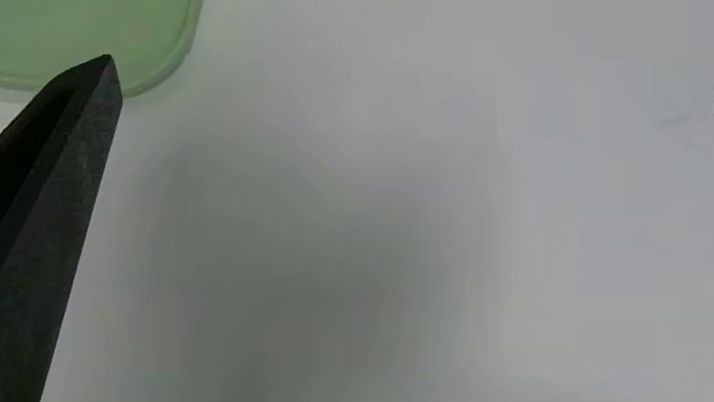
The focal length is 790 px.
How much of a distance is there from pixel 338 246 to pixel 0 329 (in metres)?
0.22

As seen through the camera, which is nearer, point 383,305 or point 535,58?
point 383,305

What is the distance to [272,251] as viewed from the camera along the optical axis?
0.30 metres

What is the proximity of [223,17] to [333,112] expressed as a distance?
64mm

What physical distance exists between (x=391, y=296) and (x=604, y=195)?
89mm

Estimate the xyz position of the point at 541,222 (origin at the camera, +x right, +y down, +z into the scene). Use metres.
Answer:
(0.069, 0.007, 0.298)

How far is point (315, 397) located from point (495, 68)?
0.14 meters

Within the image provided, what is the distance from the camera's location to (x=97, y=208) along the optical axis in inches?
12.05

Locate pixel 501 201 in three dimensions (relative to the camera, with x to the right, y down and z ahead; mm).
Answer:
(55, 0, 300)

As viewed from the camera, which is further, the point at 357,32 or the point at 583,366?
the point at 357,32

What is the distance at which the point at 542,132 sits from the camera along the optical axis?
12.08 inches

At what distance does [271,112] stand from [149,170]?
0.05 metres

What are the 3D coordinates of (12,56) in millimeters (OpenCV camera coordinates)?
(-144, -60, 321)

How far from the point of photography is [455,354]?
28.8 centimetres

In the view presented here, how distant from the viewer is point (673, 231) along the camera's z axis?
29.5 centimetres

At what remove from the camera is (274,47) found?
0.32 m

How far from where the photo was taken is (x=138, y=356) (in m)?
0.29

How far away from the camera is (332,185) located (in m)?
0.30

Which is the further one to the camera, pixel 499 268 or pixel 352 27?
pixel 352 27

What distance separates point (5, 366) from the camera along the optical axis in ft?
0.27

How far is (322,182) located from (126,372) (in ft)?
0.33
